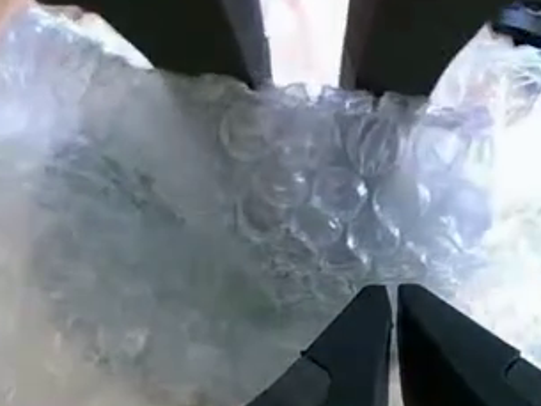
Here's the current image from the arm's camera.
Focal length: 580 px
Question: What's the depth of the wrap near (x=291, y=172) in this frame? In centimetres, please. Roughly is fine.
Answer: ~12 cm

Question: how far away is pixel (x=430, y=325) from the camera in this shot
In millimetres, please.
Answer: ~83 mm

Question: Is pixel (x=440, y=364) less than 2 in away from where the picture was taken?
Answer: Nope

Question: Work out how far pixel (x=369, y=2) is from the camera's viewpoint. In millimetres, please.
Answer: ~100 mm

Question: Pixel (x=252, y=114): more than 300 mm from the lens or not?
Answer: Nope

